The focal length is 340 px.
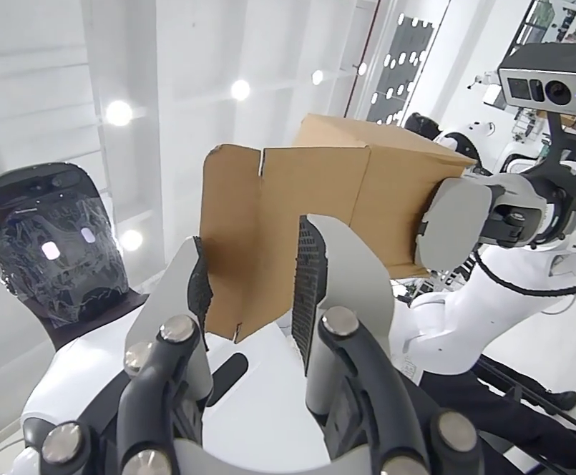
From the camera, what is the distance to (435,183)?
0.20 meters

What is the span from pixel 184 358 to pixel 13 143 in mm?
4252

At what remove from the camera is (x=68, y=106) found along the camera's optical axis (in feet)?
11.40

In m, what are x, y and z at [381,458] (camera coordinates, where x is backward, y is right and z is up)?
(-0.059, 0.016, -0.039)

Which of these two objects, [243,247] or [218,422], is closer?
[243,247]

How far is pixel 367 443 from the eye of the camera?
6.4 centimetres

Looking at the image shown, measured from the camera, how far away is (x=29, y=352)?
14.014ft

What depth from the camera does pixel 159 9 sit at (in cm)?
355.3

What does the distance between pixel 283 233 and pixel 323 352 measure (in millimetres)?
80

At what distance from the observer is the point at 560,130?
0.25 metres

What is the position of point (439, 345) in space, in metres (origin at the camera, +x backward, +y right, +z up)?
(-0.506, 0.224, -0.163)

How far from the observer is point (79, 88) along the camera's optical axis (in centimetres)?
346.3

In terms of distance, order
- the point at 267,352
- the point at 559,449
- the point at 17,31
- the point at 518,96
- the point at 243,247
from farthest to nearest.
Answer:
the point at 17,31 → the point at 559,449 → the point at 267,352 → the point at 518,96 → the point at 243,247

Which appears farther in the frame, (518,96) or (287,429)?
(287,429)

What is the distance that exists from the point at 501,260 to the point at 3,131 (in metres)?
4.17

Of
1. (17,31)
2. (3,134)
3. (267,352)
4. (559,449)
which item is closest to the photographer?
(267,352)

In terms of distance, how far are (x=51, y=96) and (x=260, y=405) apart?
159.39 inches

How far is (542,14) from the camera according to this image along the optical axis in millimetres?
4977

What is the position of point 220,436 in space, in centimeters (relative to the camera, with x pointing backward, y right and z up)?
(-32.3, -6.7, -19.3)

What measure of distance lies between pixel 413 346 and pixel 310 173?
1.534ft

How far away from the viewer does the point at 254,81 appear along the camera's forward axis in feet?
15.74

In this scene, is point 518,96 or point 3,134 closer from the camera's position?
point 518,96

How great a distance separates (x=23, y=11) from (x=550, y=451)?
14.952ft
